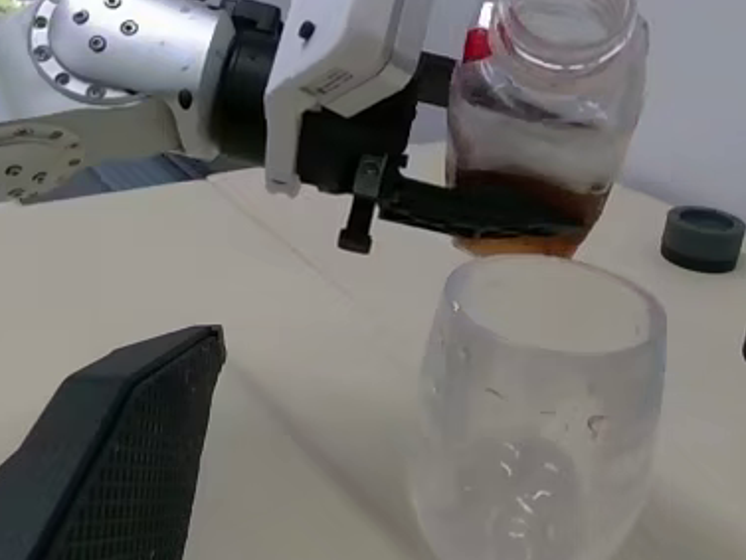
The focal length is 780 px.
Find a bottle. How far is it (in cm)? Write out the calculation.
Position in the image: (547, 90)
Endpoints: (449, 93), (640, 111)
Size in pixels = √((640 − 449)² + (111 − 93)²) = 192 px
Real size ≈ 5.9 cm
Distance from the camera = focal length × real size ÷ size in pixels = 780 × 5.9 ÷ 192 = 24.0 cm
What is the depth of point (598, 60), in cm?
22.4
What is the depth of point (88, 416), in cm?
7.1
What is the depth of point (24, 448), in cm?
6.8
